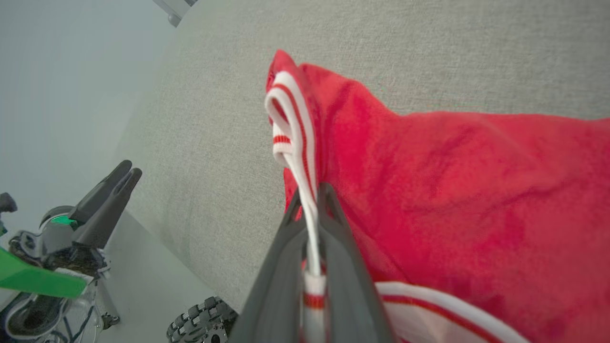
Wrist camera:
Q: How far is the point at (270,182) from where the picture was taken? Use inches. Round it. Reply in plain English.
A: About 8 inches from the camera.
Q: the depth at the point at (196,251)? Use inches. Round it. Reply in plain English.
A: It's about 10 inches away.
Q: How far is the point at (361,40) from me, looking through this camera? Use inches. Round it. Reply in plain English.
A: I'd say 9 inches.
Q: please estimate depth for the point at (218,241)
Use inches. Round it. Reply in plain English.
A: Somewhere near 9 inches.
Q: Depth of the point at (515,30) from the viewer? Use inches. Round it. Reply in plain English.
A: It's 6 inches away.
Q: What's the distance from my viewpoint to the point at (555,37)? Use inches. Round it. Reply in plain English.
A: I'd estimate 6 inches.
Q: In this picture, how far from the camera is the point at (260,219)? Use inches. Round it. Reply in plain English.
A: It's roughly 8 inches from the lens.
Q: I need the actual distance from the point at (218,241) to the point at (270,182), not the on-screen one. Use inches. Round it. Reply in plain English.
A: My estimate is 3 inches.
